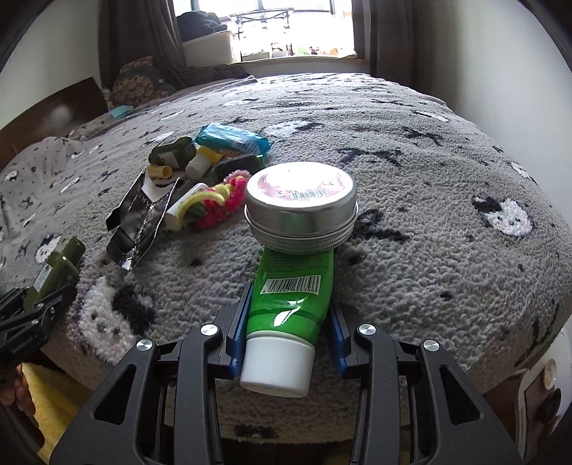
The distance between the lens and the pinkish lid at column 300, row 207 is 10.2 cm.
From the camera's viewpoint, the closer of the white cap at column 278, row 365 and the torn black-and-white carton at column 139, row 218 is the white cap.
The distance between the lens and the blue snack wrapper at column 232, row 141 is 23.1 cm.
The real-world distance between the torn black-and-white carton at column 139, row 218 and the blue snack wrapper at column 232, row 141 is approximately 13.2 cm.
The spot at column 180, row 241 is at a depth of 16.0 cm.
